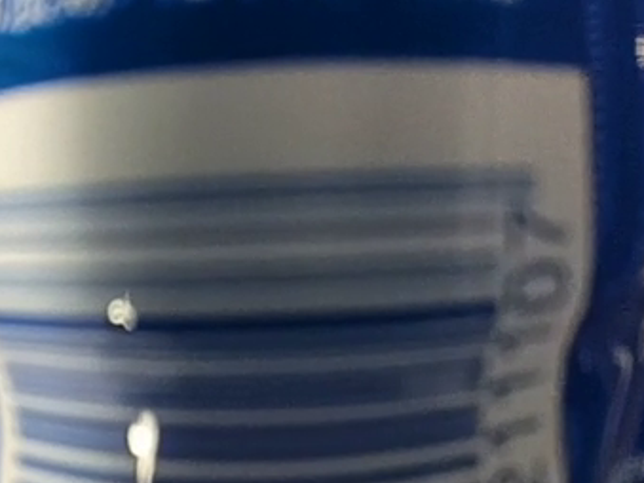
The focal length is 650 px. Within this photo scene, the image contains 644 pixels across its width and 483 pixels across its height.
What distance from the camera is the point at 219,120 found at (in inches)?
1.44

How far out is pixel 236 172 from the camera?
0.037 metres

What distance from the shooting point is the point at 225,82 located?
3.7cm

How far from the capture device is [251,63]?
3.7 centimetres

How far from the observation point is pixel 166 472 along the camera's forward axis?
0.038 m
